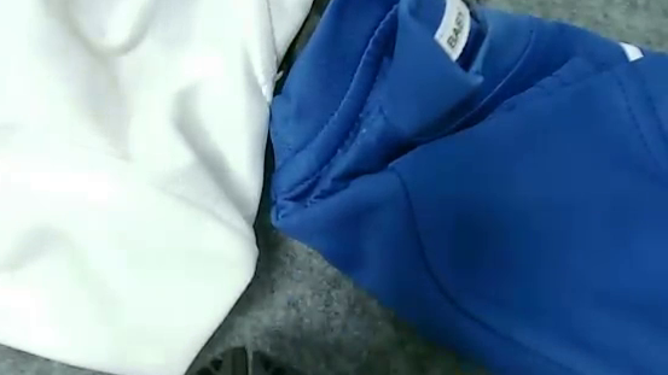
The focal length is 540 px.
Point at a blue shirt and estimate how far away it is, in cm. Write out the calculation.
Pixel: (499, 221)
Endpoints: (441, 341), (582, 29)
Span in pixels = √((582 - 441)² + (341 - 29)²) = 342 px
True span ≈ 10.2 cm
Distance from the camera = focal length · true span / span in pixels = 540 · 10.2 / 342 = 16.1 cm
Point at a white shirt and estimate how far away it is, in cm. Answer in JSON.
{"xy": [77, 174], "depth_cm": 12.7}
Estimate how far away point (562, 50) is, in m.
0.159
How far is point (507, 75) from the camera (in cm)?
15.2
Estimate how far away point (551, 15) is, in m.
0.197
